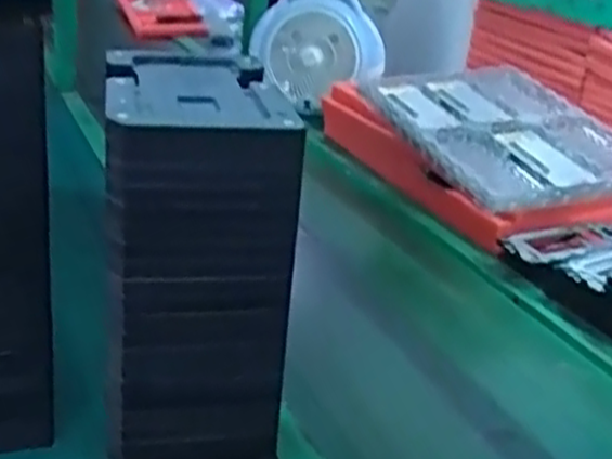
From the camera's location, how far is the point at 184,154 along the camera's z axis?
45.2cm

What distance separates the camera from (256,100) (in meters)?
0.562

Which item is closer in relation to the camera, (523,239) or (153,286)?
(153,286)

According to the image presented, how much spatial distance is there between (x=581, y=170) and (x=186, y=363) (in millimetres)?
798

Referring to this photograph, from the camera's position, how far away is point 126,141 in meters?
0.445

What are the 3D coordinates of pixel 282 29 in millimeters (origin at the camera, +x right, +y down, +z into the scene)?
(-51, -423, 1748)

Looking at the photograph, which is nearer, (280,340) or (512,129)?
(280,340)

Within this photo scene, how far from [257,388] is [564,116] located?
92.5 cm

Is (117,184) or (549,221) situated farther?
(549,221)

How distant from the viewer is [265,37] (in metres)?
1.781

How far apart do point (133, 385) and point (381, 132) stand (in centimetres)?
118.5

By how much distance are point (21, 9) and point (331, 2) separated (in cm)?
130.6

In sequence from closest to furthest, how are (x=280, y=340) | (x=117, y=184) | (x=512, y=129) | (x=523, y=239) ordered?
(x=117, y=184), (x=280, y=340), (x=523, y=239), (x=512, y=129)

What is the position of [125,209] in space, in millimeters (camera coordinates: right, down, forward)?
(-101, -11, 463)

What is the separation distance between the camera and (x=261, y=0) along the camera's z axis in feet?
6.200

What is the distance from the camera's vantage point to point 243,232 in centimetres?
48.5

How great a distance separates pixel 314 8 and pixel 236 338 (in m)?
1.387

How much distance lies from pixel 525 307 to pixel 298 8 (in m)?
0.950

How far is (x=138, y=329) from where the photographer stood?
1.660ft

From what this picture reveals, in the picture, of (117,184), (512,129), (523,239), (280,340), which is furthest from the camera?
(512,129)

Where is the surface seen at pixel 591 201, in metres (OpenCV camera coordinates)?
(0.383, -0.037, 1.107)

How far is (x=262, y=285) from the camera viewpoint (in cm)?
50.3

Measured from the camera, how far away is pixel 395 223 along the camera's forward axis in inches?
47.38
